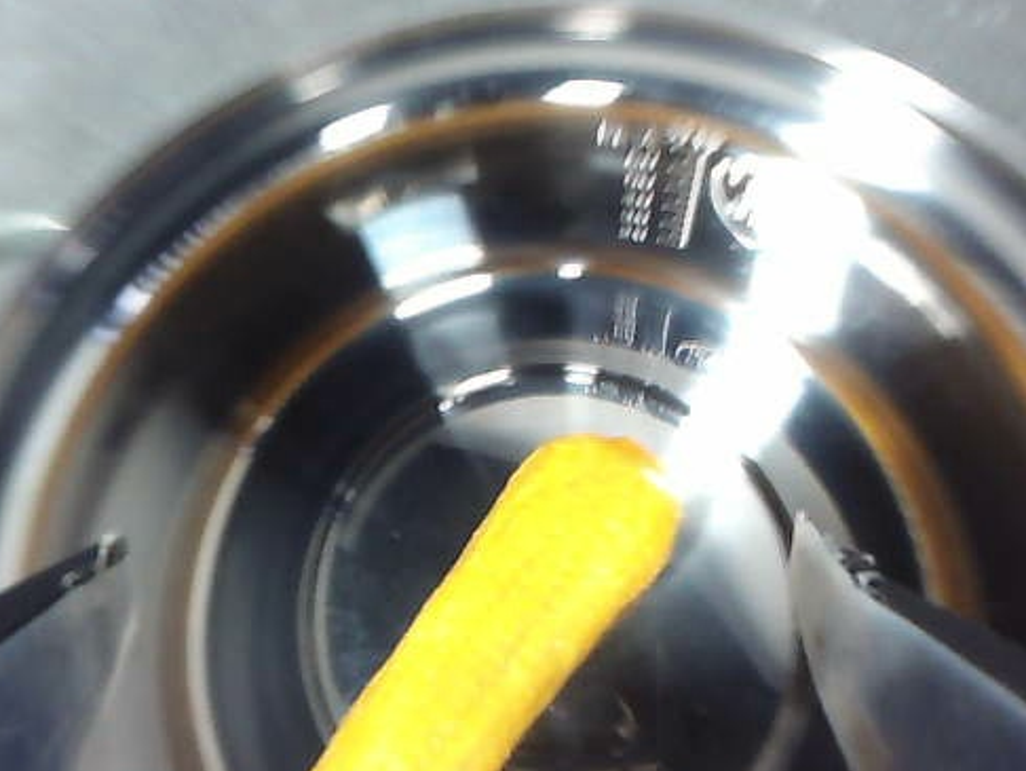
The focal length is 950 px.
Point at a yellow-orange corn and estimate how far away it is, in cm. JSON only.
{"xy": [495, 668], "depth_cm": 20.6}
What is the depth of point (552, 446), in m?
0.23
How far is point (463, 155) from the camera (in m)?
0.22
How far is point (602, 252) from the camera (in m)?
0.25
